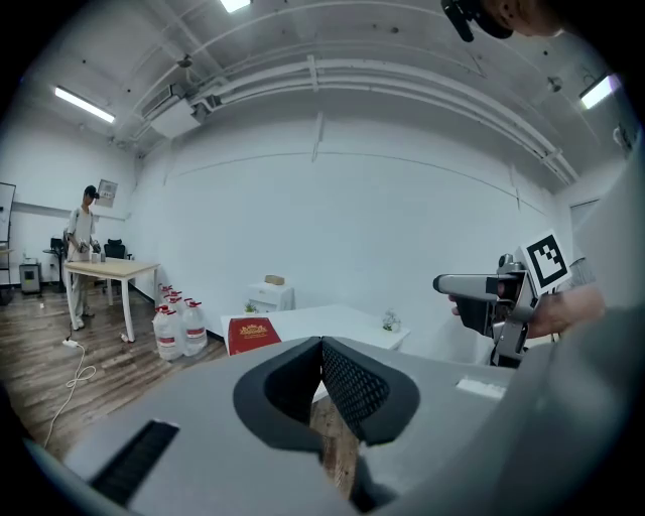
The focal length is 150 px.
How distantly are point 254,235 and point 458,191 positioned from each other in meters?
2.112

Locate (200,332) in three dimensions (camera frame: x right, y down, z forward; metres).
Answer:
(-1.302, 0.765, 1.275)

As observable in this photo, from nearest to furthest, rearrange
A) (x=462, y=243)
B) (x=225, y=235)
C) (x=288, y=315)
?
(x=288, y=315) → (x=462, y=243) → (x=225, y=235)

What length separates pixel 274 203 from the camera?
1411mm

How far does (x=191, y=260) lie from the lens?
5.122ft

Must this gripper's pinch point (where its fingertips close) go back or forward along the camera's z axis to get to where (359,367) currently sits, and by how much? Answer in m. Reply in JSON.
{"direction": "back", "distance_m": 0.044}

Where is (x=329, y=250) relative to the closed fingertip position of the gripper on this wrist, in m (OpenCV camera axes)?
(0.049, -0.140, 1.223)

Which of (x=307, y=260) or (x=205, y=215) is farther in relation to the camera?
(x=205, y=215)

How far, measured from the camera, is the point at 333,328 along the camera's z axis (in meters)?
0.791

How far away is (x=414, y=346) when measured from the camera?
1.213m

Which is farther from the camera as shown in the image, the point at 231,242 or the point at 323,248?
the point at 231,242

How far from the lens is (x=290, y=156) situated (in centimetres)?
139.8

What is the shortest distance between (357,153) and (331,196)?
0.533 metres

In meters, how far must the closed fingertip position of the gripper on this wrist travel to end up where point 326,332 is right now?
0.698

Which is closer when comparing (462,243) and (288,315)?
(288,315)

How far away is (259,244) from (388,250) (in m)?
1.204

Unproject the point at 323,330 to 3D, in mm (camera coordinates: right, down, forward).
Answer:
(2, 366, 755)

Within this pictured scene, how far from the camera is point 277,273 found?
1394 millimetres

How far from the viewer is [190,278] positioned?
1561mm

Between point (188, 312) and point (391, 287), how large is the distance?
1984 mm

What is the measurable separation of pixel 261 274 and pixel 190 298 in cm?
90.3

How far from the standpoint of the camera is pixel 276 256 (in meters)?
1.398

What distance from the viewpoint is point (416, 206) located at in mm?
1229

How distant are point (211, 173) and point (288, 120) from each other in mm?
1178

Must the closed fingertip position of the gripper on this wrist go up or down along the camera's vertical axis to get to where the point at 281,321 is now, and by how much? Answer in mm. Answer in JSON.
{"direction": "down", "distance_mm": 280}

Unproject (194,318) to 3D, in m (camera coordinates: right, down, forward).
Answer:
(-1.313, 0.601, 1.229)

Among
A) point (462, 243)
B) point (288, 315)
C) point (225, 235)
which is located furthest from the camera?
point (225, 235)
